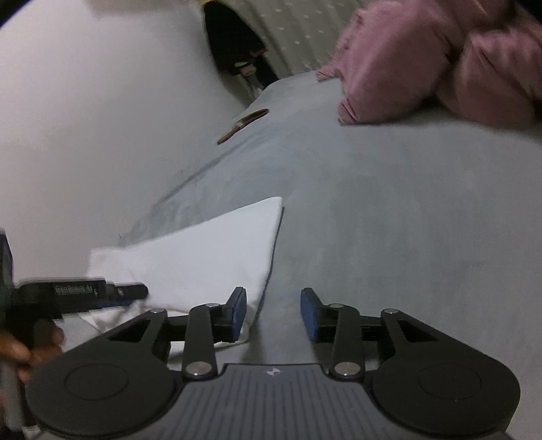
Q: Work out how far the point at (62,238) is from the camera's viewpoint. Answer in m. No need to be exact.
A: Depth: 0.82 m.
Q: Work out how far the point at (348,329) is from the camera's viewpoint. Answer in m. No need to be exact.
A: Depth: 0.08 m.
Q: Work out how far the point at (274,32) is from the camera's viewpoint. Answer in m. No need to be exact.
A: Depth: 1.71 m.
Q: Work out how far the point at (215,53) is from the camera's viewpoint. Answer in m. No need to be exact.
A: Depth: 1.75 m.
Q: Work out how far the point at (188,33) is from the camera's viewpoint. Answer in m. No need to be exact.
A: Depth: 1.56 m.
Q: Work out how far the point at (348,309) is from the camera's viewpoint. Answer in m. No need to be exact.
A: Depth: 0.09 m.
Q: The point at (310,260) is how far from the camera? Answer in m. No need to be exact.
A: It's 0.19 m away.
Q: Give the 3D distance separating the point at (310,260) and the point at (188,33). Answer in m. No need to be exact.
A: About 2.32 m, straight-line.
